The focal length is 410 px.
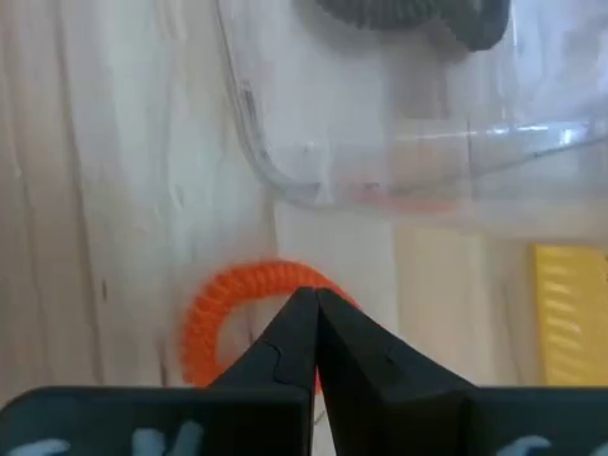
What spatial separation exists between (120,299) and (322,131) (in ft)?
0.264

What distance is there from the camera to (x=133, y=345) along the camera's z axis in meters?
0.111

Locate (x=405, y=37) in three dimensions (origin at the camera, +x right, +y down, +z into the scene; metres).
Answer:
(0.036, -0.068, 0.150)

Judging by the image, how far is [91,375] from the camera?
0.349 feet

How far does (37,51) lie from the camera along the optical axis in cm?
10.1

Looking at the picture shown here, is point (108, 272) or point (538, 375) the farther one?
point (538, 375)

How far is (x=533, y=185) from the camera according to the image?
176 mm

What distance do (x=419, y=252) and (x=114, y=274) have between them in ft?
0.340

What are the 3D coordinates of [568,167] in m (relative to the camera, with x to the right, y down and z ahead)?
(0.114, -0.026, 0.186)

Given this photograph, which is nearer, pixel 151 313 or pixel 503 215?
pixel 151 313

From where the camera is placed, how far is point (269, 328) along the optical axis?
0.079 m

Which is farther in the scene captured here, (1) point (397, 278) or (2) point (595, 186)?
(2) point (595, 186)

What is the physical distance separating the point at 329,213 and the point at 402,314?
0.046 meters

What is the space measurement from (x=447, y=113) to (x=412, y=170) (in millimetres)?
27

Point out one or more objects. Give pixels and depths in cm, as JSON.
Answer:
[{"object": "orange spring keychain", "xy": [236, 316], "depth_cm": 12.3}]

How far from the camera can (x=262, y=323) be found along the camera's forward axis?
0.127 meters

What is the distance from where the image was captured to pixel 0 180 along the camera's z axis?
0.097 m

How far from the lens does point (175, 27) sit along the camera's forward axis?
0.116 meters
